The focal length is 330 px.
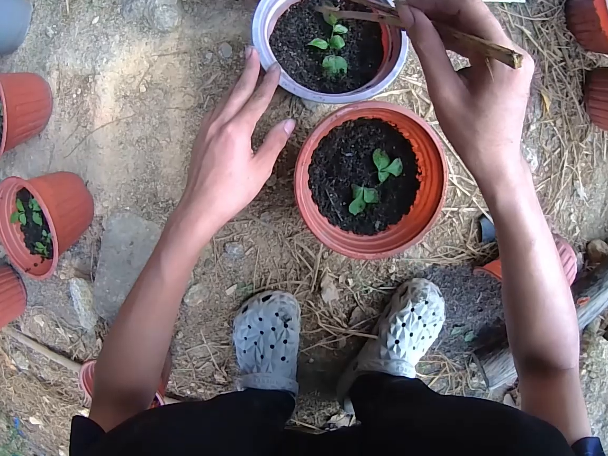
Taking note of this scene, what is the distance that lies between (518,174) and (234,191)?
24.7cm

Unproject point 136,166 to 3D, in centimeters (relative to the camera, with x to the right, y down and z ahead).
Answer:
(-27.8, -10.3, 48.5)

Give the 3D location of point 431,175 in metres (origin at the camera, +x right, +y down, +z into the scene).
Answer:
(0.154, -0.064, 0.369)

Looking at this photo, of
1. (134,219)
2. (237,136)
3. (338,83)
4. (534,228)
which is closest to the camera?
(534,228)

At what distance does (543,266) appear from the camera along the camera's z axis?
22.4cm

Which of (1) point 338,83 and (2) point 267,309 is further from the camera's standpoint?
(2) point 267,309

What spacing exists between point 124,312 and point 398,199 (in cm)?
34.7

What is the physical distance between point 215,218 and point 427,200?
0.248m

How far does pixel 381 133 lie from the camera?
37.6 cm

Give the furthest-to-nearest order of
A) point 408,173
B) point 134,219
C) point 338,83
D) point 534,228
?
point 134,219 > point 408,173 > point 338,83 > point 534,228

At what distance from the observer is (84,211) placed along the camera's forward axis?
1.488ft

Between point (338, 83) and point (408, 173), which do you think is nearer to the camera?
point (338, 83)

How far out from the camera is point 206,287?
533 millimetres

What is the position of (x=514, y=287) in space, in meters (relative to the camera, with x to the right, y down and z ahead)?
(0.200, 0.056, 0.260)

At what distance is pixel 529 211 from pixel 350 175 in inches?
8.67

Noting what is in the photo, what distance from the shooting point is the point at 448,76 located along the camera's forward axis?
18.1 centimetres

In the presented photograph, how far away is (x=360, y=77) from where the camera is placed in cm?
36.5

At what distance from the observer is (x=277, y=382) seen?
0.471 meters

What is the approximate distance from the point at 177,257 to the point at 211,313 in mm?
291

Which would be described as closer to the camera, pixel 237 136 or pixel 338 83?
pixel 237 136

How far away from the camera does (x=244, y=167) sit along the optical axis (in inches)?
11.80

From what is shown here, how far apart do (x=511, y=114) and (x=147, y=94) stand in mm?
509

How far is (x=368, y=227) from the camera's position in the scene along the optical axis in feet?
1.326
